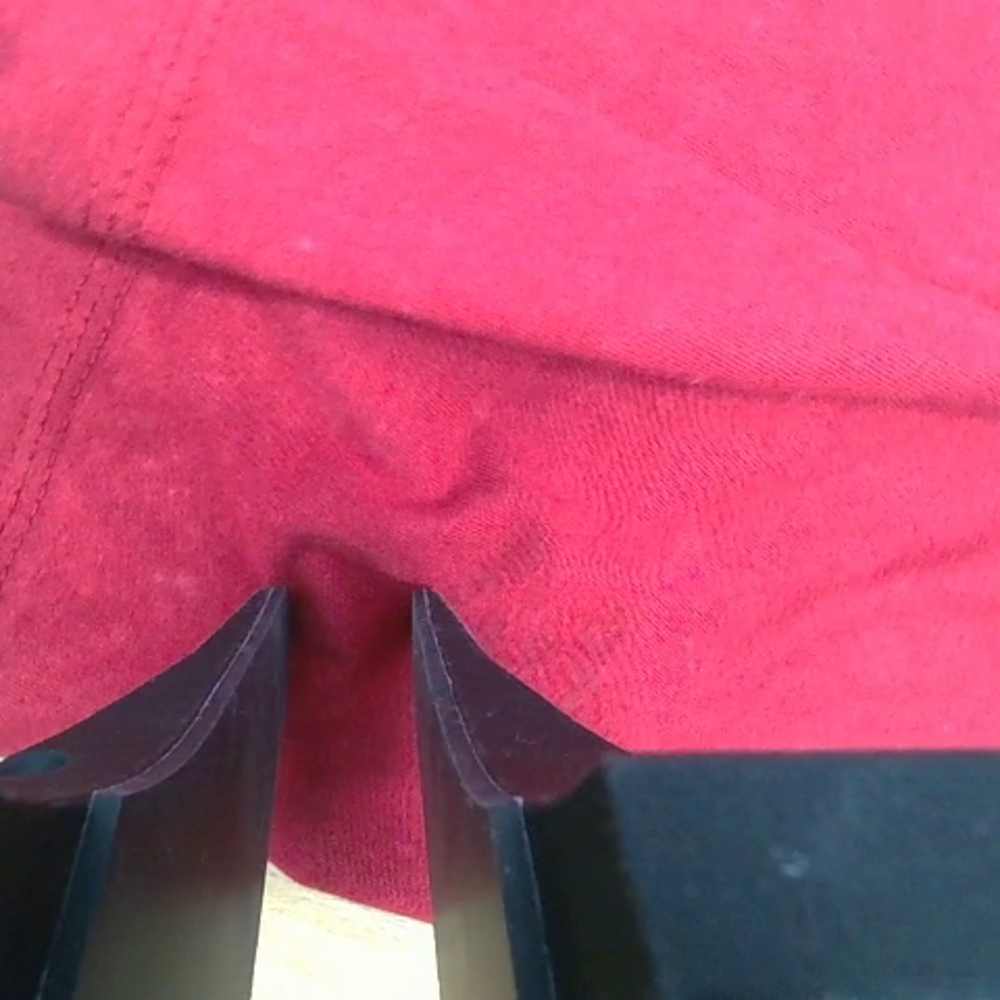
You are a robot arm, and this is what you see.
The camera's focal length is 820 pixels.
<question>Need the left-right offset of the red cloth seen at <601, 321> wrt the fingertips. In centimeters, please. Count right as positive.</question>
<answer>+4.3</answer>
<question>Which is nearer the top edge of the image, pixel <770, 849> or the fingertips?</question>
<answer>the fingertips</answer>
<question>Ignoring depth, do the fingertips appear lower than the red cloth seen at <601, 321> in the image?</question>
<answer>yes</answer>
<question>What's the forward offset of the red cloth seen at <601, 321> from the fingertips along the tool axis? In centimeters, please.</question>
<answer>3.0</answer>
